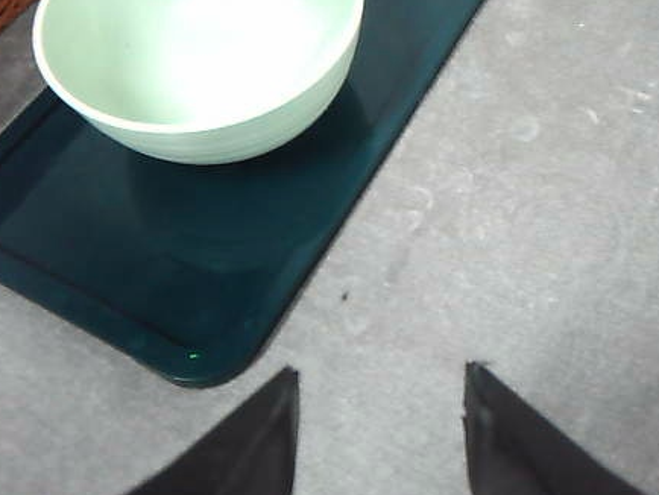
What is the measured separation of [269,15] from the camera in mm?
324

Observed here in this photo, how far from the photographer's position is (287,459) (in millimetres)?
111

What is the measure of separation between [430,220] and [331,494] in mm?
117

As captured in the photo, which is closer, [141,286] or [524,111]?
[141,286]

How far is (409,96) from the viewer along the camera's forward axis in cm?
31.8

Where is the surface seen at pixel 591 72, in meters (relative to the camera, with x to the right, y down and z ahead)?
(0.126, -0.085, 0.321)

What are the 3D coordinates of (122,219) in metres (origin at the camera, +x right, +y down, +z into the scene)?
(-0.089, -0.012, 0.304)

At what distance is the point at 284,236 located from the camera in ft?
0.956

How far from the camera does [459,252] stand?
0.934 ft

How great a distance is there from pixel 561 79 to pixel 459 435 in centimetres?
17.7

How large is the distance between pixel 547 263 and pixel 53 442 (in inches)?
7.96

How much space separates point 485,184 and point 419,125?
44 millimetres

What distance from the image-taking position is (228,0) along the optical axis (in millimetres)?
326

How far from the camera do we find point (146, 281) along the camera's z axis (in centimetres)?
28.8

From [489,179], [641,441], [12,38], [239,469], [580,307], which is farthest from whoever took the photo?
[12,38]

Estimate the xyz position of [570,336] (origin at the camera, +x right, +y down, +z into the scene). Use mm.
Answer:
(94, 35, 263)

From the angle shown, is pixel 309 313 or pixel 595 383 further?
pixel 309 313

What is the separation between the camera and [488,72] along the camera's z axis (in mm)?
328

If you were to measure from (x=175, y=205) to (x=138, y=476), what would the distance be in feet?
0.365

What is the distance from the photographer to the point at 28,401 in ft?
0.897

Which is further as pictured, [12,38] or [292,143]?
[12,38]

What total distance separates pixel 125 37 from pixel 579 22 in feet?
0.719

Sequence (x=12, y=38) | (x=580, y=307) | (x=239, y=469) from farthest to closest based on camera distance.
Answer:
(x=12, y=38) → (x=580, y=307) → (x=239, y=469)
